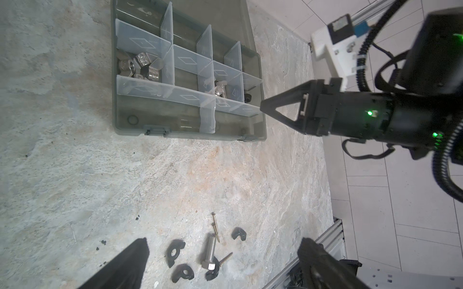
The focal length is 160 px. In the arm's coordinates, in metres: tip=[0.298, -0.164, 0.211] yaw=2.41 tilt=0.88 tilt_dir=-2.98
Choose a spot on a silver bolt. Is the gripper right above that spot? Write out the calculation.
Silver bolt: at (208, 264)
Going straight down, the gripper lands at: (143, 209)
Gap right in the image ≈ 0.120 m
Gap up in the image ≈ -0.104 m
Image right, in the arm's axes = (cos(yaw), sin(yaw)) = (cos(2.41), sin(2.41)) = (-0.744, 0.668)
Image up, in the arm's axes = (-sin(yaw), cos(yaw)) = (-0.668, -0.744)
Move = gap right × image right + gap up × image up = 0.120 × (-0.744, 0.668) + (-0.104) × (-0.668, -0.744) = (-0.020, 0.158) m
Goal = tip + move = (0.298, -0.164) + (-0.020, 0.158) = (0.278, -0.006) m
Length of the move = √((-0.020)² + 0.158²) = 0.159 m
Lined up (within 0.02 m)? 0.159 ≥ 0.02, so no
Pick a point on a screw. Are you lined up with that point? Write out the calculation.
Screw: at (216, 230)
Going straight down, the gripper lands at: (143, 209)
Gap right in the image ≈ 0.139 m
Gap up in the image ≈ -0.051 m
Image right, in the arm's axes = (cos(yaw), sin(yaw)) = (cos(2.41), sin(2.41)) = (-0.744, 0.668)
Image up, in the arm's axes = (-sin(yaw), cos(yaw)) = (-0.668, -0.744)
Move = gap right × image right + gap up × image up = 0.139 × (-0.744, 0.668) + (-0.051) × (-0.668, -0.744) = (-0.069, 0.131) m
Goal = tip + move = (0.298, -0.164) + (-0.069, 0.131) = (0.229, -0.033) m
Length of the move = √((-0.069)² + 0.131²) = 0.148 m
Lined up (within 0.02 m)? 0.148 ≥ 0.02, so no
